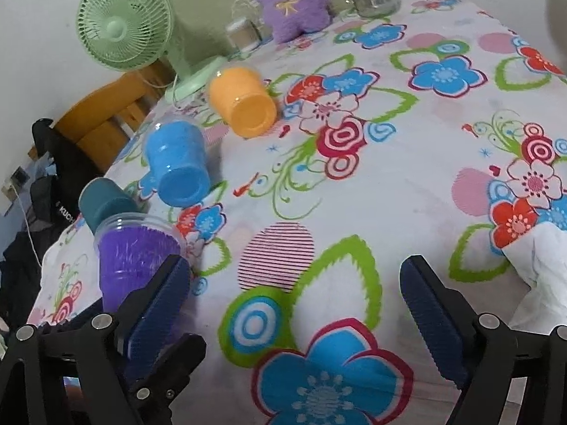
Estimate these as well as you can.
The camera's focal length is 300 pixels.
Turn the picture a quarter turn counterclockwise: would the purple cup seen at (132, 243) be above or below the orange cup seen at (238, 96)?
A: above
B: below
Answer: B: below
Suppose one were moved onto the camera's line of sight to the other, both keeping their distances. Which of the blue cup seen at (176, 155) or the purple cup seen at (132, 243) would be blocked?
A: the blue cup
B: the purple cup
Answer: A: the blue cup
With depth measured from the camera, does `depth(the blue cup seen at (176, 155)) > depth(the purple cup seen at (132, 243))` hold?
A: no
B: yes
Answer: B: yes
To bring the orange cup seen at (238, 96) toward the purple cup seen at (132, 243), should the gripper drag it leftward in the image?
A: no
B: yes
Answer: B: yes
